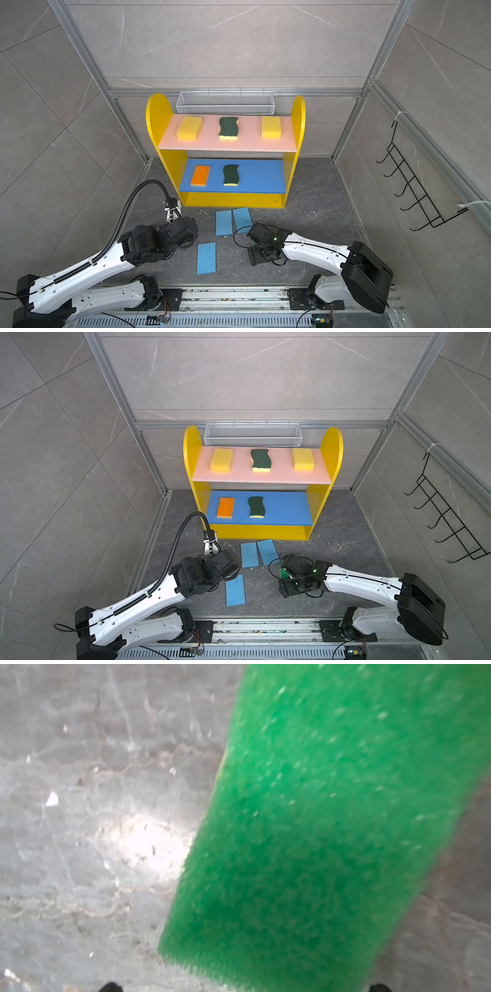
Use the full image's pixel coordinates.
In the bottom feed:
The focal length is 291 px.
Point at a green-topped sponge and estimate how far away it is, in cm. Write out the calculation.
Location: (343, 804)
Edges: (224, 760), (441, 849)
Size in pixels = √((441 − 224)² + (849 − 760)²) = 235 px
Physical size ≈ 7.9 cm
Depth = focal length × physical size / size in pixels = 291 × 7.9 / 235 = 9.8 cm
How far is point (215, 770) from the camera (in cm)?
10.4
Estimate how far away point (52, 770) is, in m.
0.115
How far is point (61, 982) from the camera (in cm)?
14.0
